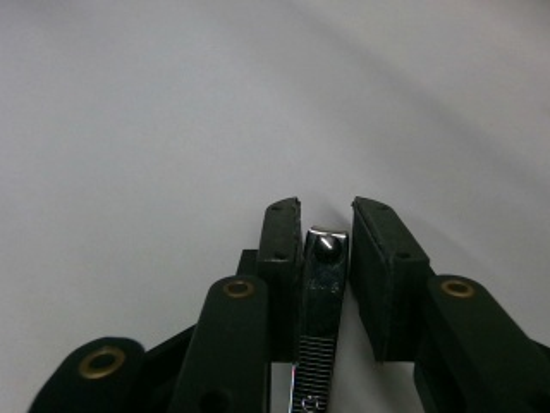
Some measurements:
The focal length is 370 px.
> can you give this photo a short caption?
black gripper closing in on a small shiny tool
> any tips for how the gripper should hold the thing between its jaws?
close the jaws gently on its long sides and keep it straight so the smooth metal doesn't slip.
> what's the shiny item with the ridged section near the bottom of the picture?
it looks like a metal nail clipper.
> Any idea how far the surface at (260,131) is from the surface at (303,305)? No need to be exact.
7 centimetres
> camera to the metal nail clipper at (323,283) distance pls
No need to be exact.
9 centimetres
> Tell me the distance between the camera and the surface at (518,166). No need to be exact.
11 centimetres
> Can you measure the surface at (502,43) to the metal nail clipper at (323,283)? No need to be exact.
12 centimetres
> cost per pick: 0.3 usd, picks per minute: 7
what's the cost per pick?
0.3 usd
